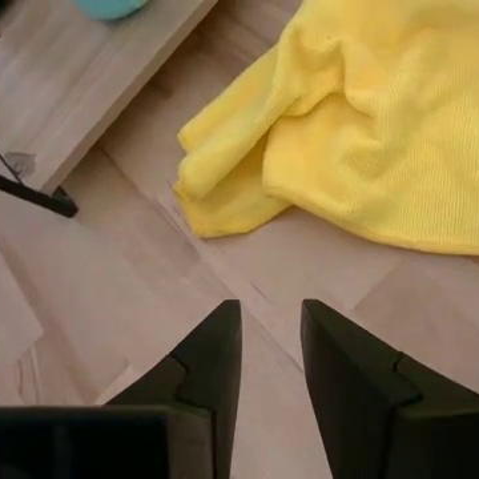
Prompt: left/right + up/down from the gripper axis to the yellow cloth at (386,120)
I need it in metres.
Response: 0.077 meters right and 0.034 meters up.

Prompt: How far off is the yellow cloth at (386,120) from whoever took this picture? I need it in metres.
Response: 0.259 meters.

